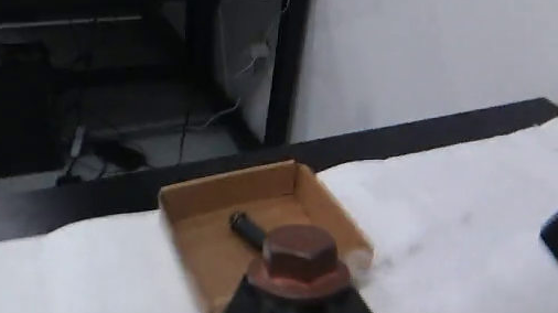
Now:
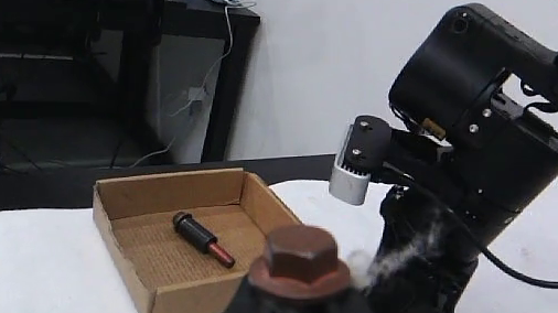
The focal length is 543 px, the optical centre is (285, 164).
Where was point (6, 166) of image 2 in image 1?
[90, 133]
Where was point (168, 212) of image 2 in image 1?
[226, 209]
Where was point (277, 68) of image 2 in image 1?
[336, 22]
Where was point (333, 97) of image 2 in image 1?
[394, 52]
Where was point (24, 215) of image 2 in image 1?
[100, 223]
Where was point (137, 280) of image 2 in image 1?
[198, 289]
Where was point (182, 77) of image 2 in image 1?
[244, 34]
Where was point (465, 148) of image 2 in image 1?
moved
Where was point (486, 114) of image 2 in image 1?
moved
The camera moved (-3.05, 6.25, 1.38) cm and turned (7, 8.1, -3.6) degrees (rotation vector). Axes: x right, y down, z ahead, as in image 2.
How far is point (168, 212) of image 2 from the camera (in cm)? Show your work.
Same point in image 1: (226, 209)
Lens distortion: small
With the camera's turn undone = (226, 209) rotated by (-7, -8.1, 3.6) degrees = (140, 273)
Shift in y = 273 − 212 = 61 px
Pixels from centre = 273 − 164 = 109 px
Depth = (focal length × move down − pixels from centre × move ahead) ÷ shift = (543 × 6.25 − 109 × 1.38) ÷ 61 = (3393.75 − 150.42) ÷ 61 = 3243.33 ÷ 61 = 53.2 cm
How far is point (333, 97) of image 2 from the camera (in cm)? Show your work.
Same point in image 1: (394, 52)
Lens distortion: small
With the camera's turn undone = (394, 52) rotated by (-7, -8.1, 3.6) degrees = (319, 126)
Shift in y = 126 − 97 = 29 px
Pixels from centre = 126 − 164 = -38 px
Depth = (focal length × move down − pixels from centre × move ahead) ÷ shift = (543 × 6.25 − (-38) × 1.38) ÷ 29 = (3393.75 − (-52.44)) ÷ 29 = 3446.19 ÷ 29 = 118.8 cm
